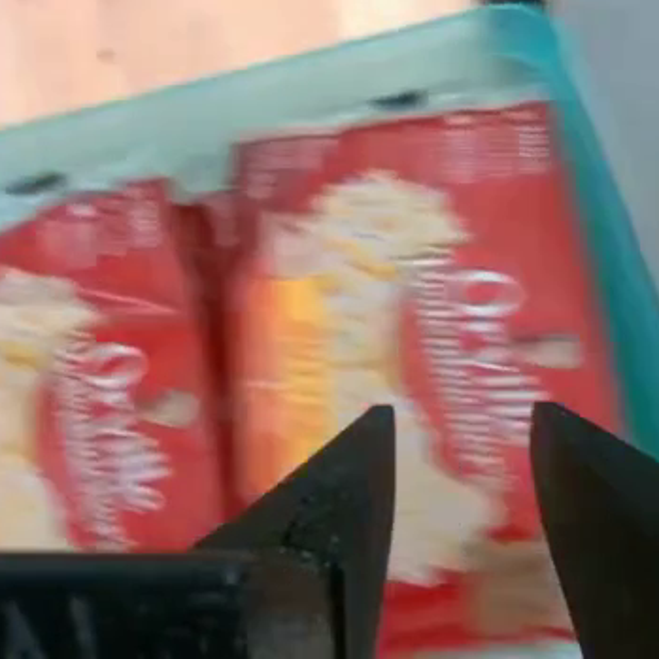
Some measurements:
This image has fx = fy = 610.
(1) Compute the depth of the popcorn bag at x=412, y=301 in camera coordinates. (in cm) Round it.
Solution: 17
